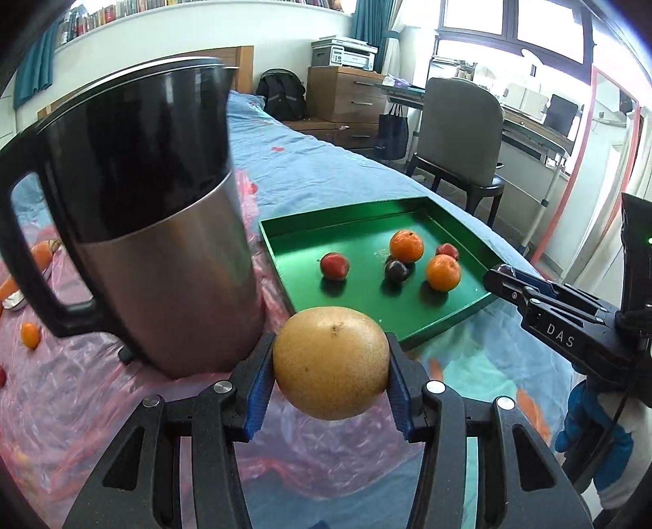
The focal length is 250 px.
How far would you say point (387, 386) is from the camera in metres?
0.10

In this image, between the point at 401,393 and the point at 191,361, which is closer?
the point at 401,393

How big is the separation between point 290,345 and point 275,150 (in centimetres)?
69.0

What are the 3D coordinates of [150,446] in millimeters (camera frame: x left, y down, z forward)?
(50, 48, 44)

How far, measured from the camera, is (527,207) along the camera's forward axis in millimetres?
1152

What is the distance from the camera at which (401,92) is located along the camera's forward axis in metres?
1.11

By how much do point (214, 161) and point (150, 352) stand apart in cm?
15.8

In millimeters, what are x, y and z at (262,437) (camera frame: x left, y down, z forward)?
(46, 115, 146)

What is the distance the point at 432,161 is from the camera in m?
1.03

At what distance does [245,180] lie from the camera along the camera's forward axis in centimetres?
46.5

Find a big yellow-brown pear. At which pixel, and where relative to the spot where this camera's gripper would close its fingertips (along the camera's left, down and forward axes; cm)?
[331, 361], offset (-0.2, -0.4, -4.5)

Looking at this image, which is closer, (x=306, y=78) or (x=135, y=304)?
(x=135, y=304)

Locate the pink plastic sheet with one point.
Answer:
(82, 386)

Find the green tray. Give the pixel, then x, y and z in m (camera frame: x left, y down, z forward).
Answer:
(294,243), at (0.044, -0.041, 0.332)

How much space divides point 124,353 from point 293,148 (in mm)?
688

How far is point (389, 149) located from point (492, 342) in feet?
5.29

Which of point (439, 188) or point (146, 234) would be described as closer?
point (146, 234)

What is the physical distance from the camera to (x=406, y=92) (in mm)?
1082

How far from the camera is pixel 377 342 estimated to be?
9.5cm

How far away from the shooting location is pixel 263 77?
1270 millimetres
